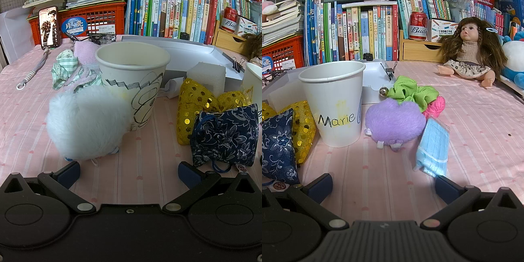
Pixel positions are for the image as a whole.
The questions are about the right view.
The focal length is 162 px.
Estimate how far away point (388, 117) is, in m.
0.186
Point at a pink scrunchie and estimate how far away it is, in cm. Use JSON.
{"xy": [437, 106], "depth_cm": 21.5}
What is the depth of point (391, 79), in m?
0.324
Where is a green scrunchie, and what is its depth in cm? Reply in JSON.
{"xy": [412, 92], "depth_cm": 22.5}
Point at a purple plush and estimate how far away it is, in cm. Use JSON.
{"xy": [394, 121], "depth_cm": 18.1}
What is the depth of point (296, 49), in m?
0.465
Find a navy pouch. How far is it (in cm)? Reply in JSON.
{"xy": [271, 147], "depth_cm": 12.8}
